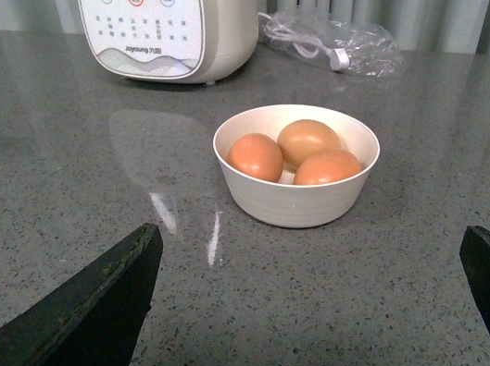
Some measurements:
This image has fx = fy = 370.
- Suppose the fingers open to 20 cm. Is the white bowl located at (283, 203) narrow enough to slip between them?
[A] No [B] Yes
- [B]
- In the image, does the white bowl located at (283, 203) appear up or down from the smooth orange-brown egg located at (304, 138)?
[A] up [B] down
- [B]
